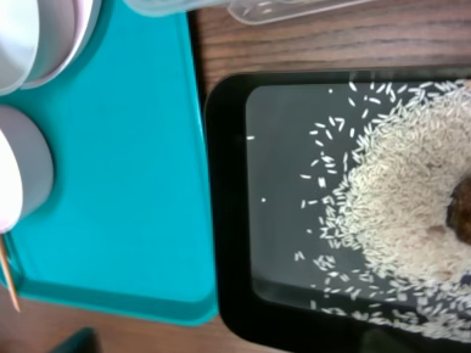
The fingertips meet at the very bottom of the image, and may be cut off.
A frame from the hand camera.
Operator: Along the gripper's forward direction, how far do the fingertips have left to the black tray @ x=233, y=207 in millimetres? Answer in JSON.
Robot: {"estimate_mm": 189}
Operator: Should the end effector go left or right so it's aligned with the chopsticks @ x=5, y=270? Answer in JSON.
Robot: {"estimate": "left"}
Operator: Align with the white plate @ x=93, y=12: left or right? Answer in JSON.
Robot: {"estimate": "left"}
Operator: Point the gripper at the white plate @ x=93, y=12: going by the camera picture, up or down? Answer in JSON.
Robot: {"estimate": "up"}
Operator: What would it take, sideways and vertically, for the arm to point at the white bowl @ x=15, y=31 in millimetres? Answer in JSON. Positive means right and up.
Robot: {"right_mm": -181, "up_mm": 68}
